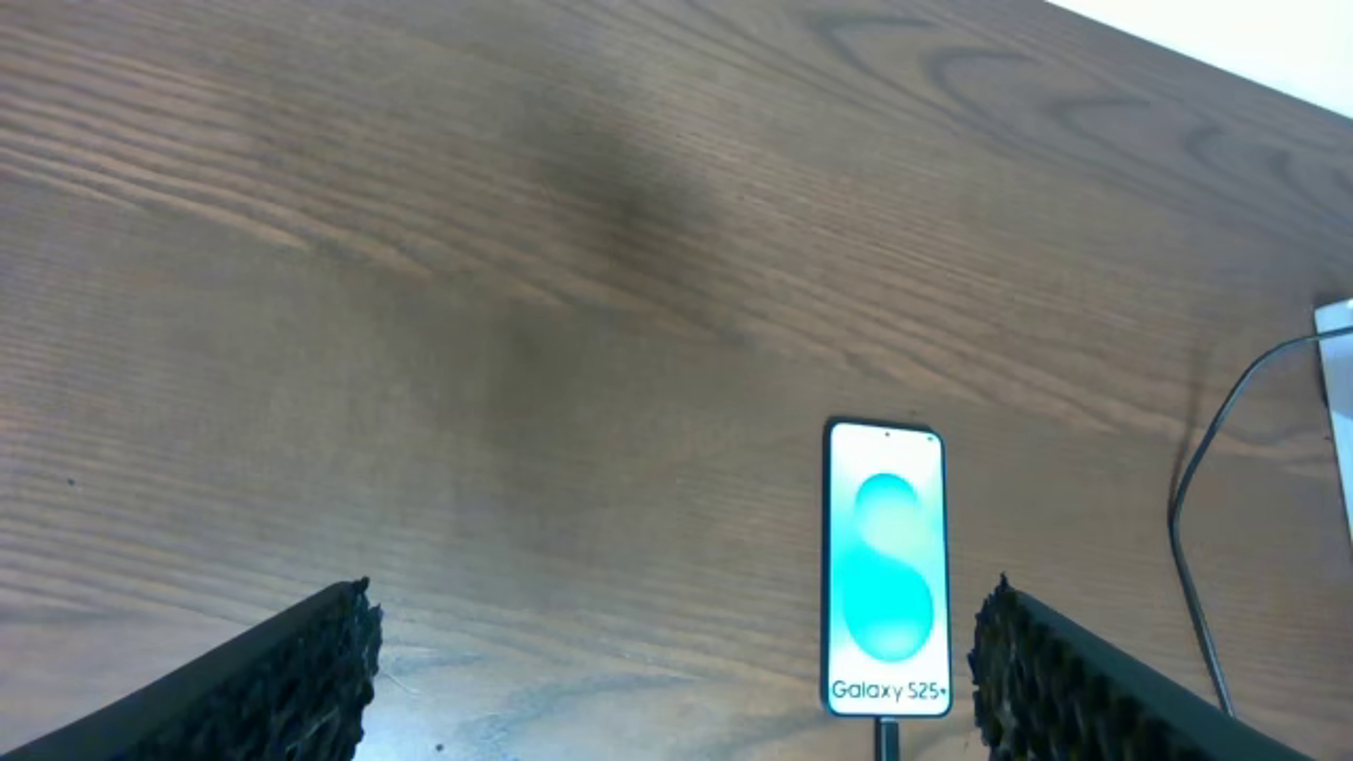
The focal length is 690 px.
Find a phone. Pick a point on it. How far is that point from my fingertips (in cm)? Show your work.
Where the fingertips would meet: pixel (675, 624), depth ≈ 9.5 cm
Phone: pixel (884, 531), depth ≈ 38.6 cm
Ahead = object depth - fingertip depth = 38.6 - 9.5 = 29.1 cm
Right of the fingertips ≈ 11.5 cm
Down from the fingertips ≈ 5.1 cm
Total distance = sqrt(ahead^2 + right^2 + down^2) = sqrt(29.1^2 + 11.5^2 + 5.1^2) = 31.7 cm
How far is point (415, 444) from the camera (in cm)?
33.7
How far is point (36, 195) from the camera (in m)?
0.319
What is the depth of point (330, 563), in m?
0.315
